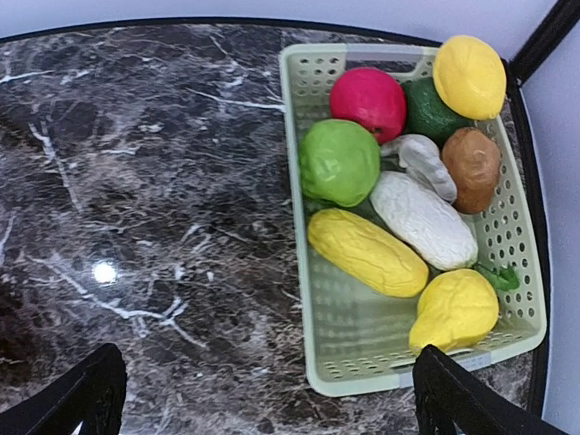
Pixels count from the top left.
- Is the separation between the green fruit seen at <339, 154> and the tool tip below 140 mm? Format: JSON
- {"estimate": false}
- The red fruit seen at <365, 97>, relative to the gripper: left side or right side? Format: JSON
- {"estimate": "right"}
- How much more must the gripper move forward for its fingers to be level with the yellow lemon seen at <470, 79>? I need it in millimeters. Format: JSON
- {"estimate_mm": 204}
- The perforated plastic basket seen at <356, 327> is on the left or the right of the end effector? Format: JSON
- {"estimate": "right"}
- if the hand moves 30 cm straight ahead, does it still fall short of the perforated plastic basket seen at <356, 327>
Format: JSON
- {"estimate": false}
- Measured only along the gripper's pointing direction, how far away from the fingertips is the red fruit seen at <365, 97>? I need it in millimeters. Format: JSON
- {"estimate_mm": 243}
